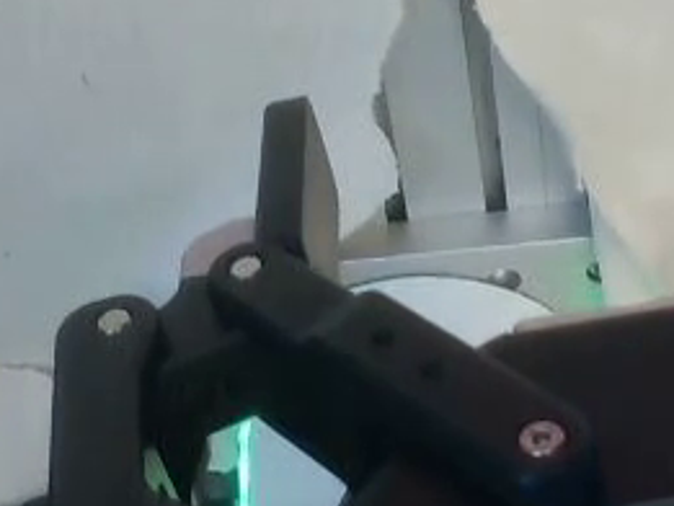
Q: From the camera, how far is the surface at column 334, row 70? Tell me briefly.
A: Looking through the camera, the surface at column 334, row 70 is about 56.9 cm away.
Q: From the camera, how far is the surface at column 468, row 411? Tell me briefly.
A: Looking through the camera, the surface at column 468, row 411 is about 14.1 cm away.
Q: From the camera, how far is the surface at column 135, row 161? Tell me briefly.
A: Looking through the camera, the surface at column 135, row 161 is about 60.5 cm away.
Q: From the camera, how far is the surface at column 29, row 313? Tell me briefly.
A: Looking through the camera, the surface at column 29, row 313 is about 66.8 cm away.
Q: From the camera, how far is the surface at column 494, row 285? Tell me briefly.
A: Looking through the camera, the surface at column 494, row 285 is about 62.8 cm away.
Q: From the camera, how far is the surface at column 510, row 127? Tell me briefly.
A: Looking through the camera, the surface at column 510, row 127 is about 59.4 cm away.
